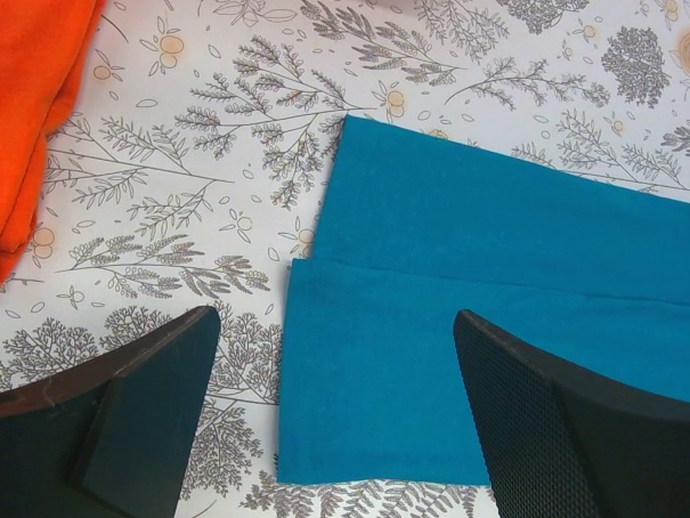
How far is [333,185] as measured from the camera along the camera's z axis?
0.27 meters

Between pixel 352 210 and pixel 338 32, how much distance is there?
115 millimetres

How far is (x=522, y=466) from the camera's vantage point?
93 millimetres

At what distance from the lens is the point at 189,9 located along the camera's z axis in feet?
0.87

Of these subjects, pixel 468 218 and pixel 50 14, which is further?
pixel 468 218

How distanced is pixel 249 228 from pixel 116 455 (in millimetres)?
185

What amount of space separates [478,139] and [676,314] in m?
0.18

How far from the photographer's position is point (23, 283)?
0.23 metres

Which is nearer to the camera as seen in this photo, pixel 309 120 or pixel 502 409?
pixel 502 409

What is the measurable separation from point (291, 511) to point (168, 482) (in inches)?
6.51

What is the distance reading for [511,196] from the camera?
29.5 cm

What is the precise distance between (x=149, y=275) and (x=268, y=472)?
128mm

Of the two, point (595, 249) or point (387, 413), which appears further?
point (595, 249)

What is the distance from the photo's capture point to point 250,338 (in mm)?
253

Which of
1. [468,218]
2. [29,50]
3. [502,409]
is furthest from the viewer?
[468,218]

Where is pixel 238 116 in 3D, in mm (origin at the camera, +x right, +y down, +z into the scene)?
(-63, -84, 264)

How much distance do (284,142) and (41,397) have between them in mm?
217

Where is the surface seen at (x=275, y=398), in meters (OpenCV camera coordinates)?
(-0.040, 0.079, 0.252)

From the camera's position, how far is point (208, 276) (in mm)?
251

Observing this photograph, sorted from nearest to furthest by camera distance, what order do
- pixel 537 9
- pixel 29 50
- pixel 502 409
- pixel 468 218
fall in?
1. pixel 502 409
2. pixel 29 50
3. pixel 468 218
4. pixel 537 9

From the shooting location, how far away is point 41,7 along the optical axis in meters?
0.22

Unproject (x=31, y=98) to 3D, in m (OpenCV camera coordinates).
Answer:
(-0.157, -0.080, 0.219)

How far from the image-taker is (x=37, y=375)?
0.23m
